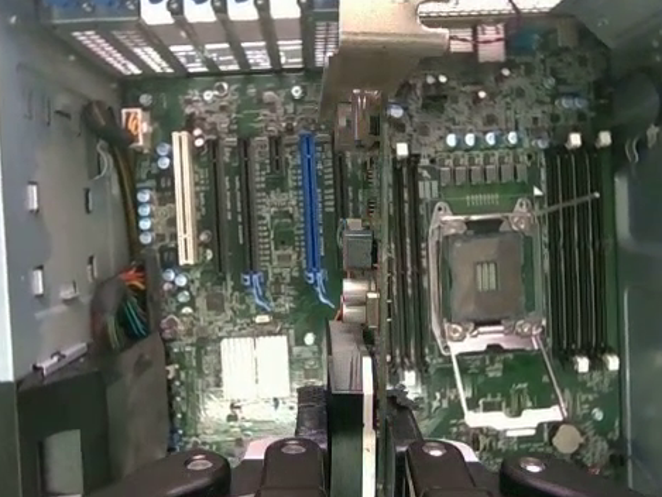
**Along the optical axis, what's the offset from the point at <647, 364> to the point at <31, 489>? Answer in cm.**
-12.2 cm

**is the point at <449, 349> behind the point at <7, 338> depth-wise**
yes

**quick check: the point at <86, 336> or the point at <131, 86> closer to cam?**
the point at <86, 336>

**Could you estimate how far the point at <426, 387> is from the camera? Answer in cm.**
37.8 cm

